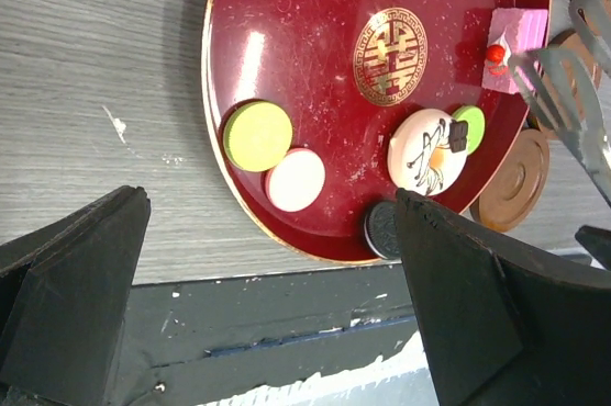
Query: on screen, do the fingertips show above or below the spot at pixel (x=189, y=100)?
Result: below
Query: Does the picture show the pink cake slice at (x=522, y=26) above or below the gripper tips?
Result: above
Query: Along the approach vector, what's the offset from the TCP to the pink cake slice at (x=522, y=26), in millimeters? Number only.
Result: 200
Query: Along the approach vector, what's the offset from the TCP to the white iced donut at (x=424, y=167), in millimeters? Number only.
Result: 107
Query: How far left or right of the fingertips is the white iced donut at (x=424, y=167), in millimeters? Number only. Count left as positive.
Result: -111
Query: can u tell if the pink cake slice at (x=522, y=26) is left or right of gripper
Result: right
